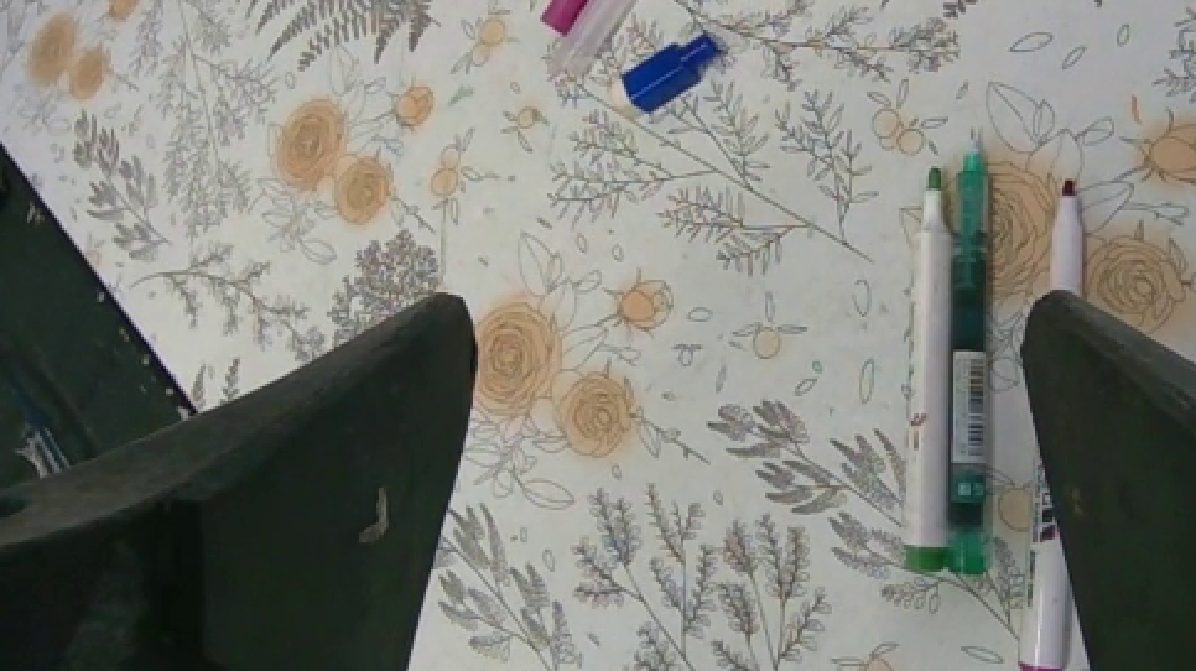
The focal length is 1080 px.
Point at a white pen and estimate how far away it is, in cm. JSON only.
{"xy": [937, 241], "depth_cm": 30.5}
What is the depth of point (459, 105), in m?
0.41
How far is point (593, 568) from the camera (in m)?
0.34
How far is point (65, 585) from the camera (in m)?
0.06
